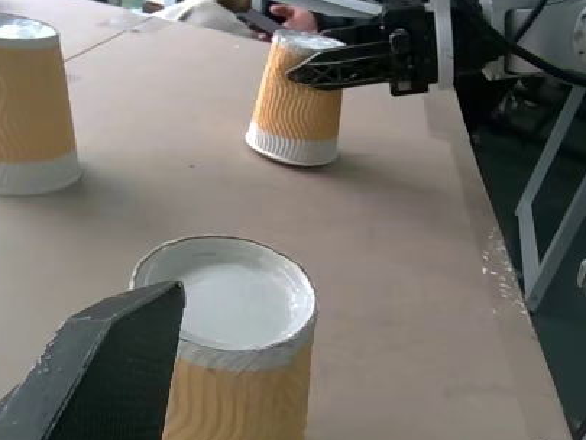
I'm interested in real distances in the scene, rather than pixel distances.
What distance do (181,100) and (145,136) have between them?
3.15 inches

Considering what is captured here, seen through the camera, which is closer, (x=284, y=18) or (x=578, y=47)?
(x=578, y=47)

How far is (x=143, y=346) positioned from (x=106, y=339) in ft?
0.04

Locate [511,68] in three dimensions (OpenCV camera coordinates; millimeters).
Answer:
(142, -98, 367)

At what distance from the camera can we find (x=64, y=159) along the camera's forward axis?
33.4cm

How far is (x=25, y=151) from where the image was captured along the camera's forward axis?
0.32 m

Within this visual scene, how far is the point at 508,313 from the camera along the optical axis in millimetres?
309

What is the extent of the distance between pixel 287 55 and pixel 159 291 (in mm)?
314

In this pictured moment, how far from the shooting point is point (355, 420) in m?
0.22

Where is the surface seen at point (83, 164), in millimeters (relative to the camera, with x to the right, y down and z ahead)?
(-128, -34, 362)

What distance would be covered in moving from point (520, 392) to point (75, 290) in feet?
0.69

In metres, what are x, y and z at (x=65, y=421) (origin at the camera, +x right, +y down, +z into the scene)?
(-0.025, 0.022, 0.061)

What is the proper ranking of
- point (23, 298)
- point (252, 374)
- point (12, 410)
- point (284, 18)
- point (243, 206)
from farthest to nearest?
point (284, 18) → point (243, 206) → point (23, 298) → point (252, 374) → point (12, 410)

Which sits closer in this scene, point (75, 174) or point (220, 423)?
point (220, 423)

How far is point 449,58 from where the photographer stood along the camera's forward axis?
354mm

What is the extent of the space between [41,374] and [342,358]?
0.20 meters

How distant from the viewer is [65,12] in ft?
2.09

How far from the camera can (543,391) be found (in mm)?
257

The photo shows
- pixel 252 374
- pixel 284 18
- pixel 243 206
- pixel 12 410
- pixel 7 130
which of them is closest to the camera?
pixel 12 410

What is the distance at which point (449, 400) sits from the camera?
24.3 cm

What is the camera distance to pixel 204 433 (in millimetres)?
147

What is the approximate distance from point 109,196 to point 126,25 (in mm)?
368

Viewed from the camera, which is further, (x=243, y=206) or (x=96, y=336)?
(x=243, y=206)
